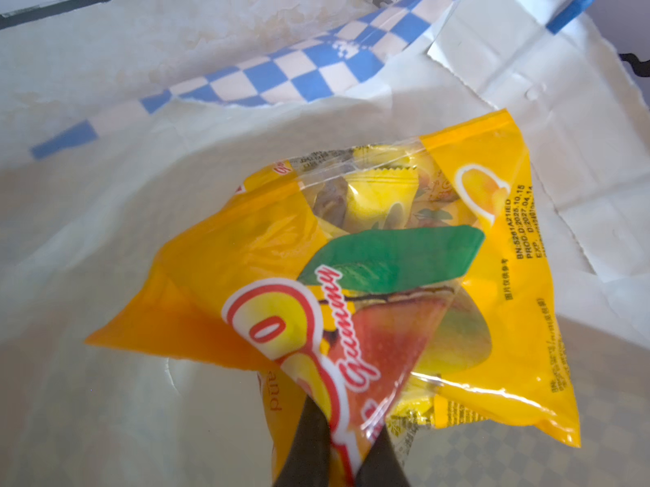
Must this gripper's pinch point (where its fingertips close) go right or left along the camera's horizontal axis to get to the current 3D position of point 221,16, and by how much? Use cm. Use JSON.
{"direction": "left", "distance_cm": 14.2}

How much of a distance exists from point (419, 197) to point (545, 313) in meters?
0.070

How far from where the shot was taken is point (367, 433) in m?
0.066

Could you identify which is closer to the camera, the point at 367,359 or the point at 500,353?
the point at 367,359

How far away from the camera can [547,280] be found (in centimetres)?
11.6

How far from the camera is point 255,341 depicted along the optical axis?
0.283 ft

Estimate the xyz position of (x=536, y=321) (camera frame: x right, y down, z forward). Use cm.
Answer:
(8.7, 3.0, 10.9)

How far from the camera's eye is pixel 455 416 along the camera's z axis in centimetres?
10.8

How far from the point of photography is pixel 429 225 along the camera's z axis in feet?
0.336

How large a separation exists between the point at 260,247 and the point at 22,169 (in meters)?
0.374

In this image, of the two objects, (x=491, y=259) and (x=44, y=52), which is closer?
(x=491, y=259)

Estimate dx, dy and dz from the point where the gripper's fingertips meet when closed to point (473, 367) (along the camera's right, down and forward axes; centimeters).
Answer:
(5.0, -0.6, 0.1)

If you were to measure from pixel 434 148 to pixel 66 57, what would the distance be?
44.9 centimetres

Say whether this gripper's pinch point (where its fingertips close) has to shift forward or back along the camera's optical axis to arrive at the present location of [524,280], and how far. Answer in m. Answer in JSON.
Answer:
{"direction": "forward", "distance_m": 0.018}

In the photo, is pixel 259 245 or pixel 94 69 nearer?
pixel 259 245

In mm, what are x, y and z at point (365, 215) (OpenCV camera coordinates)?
(16, -10, 103)

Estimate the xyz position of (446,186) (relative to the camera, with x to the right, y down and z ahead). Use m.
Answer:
(0.050, -0.022, 0.109)

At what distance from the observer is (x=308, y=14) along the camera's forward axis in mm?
368

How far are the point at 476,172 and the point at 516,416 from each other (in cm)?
8.9

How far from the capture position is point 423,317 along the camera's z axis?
3.40 inches

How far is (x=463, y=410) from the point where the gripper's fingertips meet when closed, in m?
0.053

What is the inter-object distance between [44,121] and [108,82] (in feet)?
0.255

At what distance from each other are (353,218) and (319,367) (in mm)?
50

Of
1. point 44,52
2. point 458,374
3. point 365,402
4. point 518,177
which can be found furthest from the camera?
point 44,52

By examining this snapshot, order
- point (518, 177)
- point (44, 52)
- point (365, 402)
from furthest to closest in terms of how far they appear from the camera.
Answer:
point (44, 52) > point (518, 177) > point (365, 402)

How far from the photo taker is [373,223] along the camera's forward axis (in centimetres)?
10.2

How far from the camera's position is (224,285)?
9.3cm
